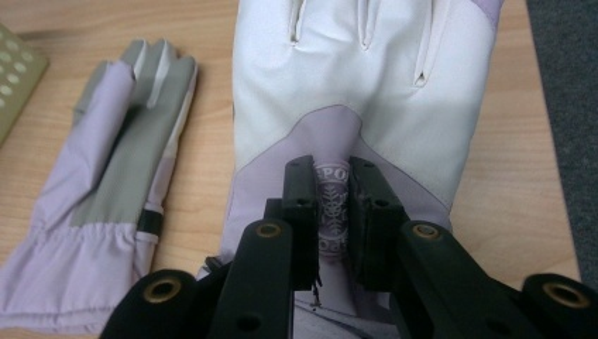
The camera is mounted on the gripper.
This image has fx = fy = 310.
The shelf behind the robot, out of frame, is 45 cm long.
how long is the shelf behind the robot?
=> 45 cm
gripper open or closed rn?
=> It's mostly closed, with the jaws pinched in around a bit of lavender fabric.
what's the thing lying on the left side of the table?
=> a lavender and grey glove
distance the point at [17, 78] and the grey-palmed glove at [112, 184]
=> 22.4 centimetres
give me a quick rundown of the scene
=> Two gloves are on a light wood-grain surface, one on the left and a mostly white one in the middle under the black gripper jaws. A piece of something pale with holes shows at the top left corner. Dark grey flooring is visible along the right edge.
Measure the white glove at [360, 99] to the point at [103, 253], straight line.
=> 18.1 centimetres
